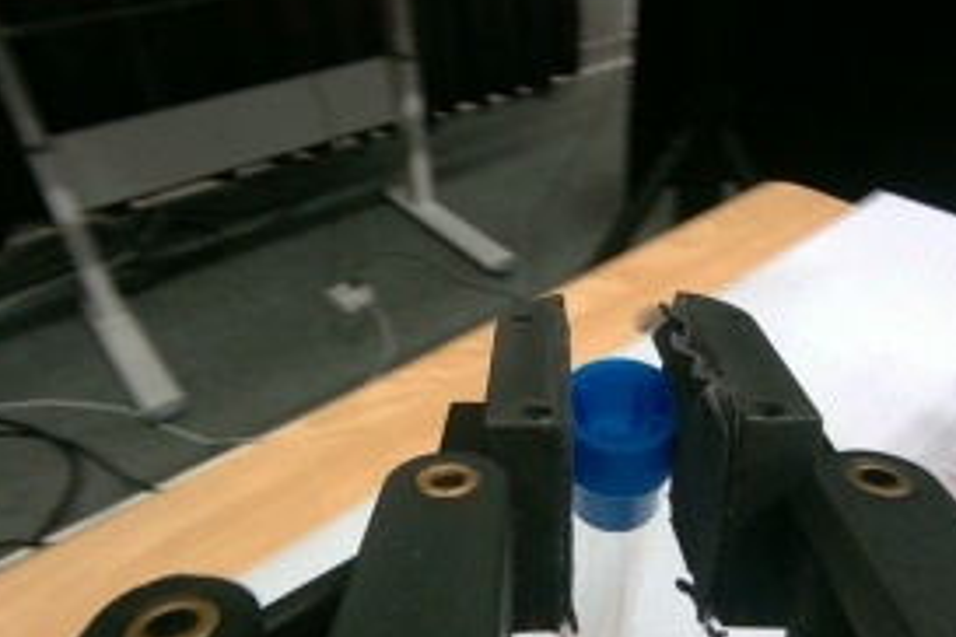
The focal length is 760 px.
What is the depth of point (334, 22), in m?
1.920
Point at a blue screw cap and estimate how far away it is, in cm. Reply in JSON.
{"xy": [625, 414], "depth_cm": 9.3}
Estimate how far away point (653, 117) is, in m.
1.533
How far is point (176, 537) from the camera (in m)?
0.380
